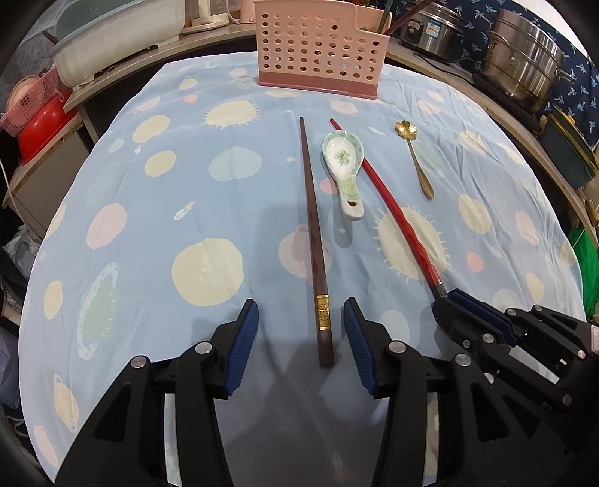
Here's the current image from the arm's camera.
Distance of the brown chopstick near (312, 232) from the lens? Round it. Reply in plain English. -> Measured from the camera, the brown chopstick near (312, 232) is 15 cm away.
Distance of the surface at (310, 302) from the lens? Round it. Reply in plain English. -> Measured from the camera, the surface at (310, 302) is 13 cm away.
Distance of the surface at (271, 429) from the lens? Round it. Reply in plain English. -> Measured from the camera, the surface at (271, 429) is 9 cm away.
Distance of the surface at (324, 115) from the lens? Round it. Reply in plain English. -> Measured from the camera, the surface at (324, 115) is 24 cm away.
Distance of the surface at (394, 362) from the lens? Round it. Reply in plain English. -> Measured from the camera, the surface at (394, 362) is 7 cm away.
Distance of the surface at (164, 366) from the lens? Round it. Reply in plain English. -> Measured from the camera, the surface at (164, 366) is 7 cm away.
